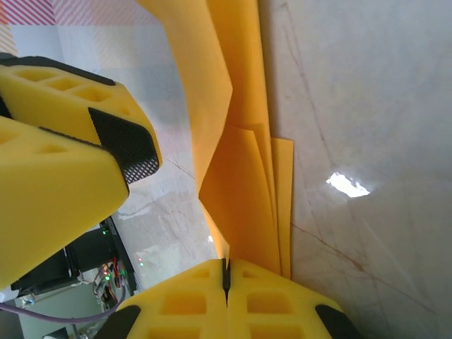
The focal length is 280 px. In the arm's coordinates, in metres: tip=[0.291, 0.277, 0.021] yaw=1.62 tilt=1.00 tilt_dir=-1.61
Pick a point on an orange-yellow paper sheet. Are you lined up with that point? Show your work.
Orange-yellow paper sheet: at (214, 34)
Going straight down, the gripper lands at: (252, 263)
Error right in the image ≈ -0.009 m
Error up in the image ≈ 0.074 m
Image right, in the arm's axes = (cos(yaw), sin(yaw)) = (cos(1.62), sin(1.62)) = (-0.049, 0.999)
Image up, in the arm's axes = (-sin(yaw), cos(yaw)) = (-0.999, -0.049)
Move = error right × image right + error up × image up = -0.009 × (-0.049, 0.999) + 0.074 × (-0.999, -0.049) = (-0.073, -0.013) m
Target = tip + move = (0.291, 0.277) + (-0.073, -0.013) = (0.218, 0.264) m
Length of the move = √((-0.073)² + (-0.013)²) = 0.074 m
Lined up (within 0.02 m)? 0.074 ≥ 0.02, so no
